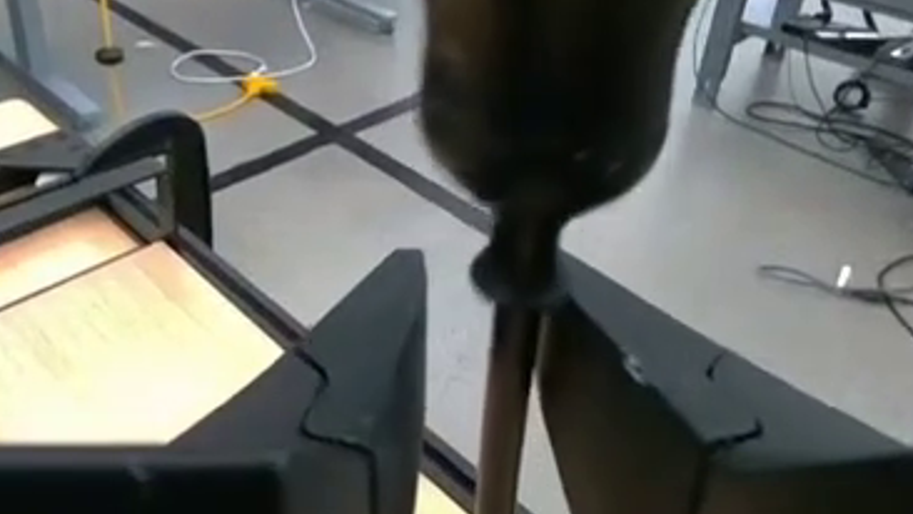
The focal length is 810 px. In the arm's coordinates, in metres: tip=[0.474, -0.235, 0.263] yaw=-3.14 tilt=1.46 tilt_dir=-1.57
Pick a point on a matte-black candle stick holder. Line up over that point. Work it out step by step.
Matte-black candle stick holder: pixel (555, 16)
Going straight down, the gripper lands at: (472, 281)
Offset right in the picture ≈ 0.003 m
Offset up in the picture ≈ -0.023 m, after correcting for the viewing angle (in raw pixels, the point is above the landing spot)
Picture right, in the arm's axes = (cos(yaw), sin(yaw)) = (cos(-3.14), sin(-3.14)) = (-1.000, -0.002)
Picture up, in the arm's axes = (-sin(yaw), cos(yaw)) = (0.002, -1.000)
Move = offset right × picture right + offset up × picture up = 0.003 × (-1.000, -0.002) + (-0.023) × (0.002, -1.000) = (-0.003, 0.023) m
Goal = tip + move = (0.474, -0.235) + (-0.003, 0.023) = (0.471, -0.212) m
Length of the move = √((-0.003)² + 0.023²) = 0.023 m
Already lined up (within 0.02 m)? 0.023 ≥ 0.02, so no
